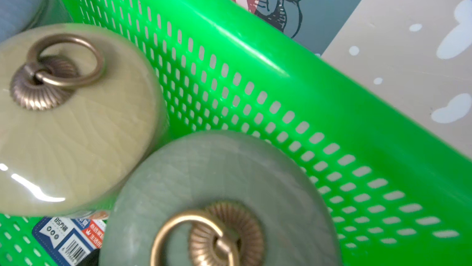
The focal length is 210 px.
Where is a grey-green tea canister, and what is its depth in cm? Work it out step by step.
Position in the image: (214, 187)
Edge pixels: (106, 229), (335, 229)
Size in pixels = 335 - 106 = 229 px
True size ≈ 7.6 cm
Distance = focal length * true size / size in pixels = 210 * 7.6 / 229 = 7.0 cm
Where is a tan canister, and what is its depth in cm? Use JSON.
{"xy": [48, 135], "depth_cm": 7.1}
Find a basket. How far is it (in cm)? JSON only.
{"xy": [358, 110], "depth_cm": 8.1}
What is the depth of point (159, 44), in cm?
12.0
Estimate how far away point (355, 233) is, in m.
0.115
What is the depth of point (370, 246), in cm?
11.3
